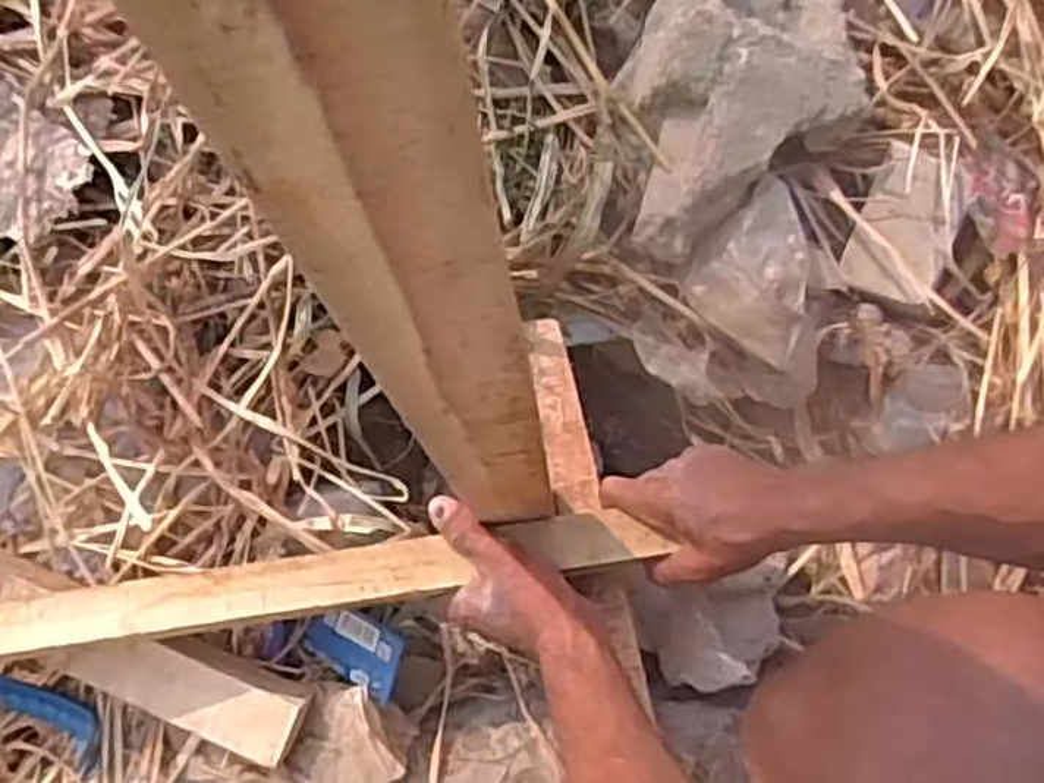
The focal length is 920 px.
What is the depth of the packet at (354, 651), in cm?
68.9
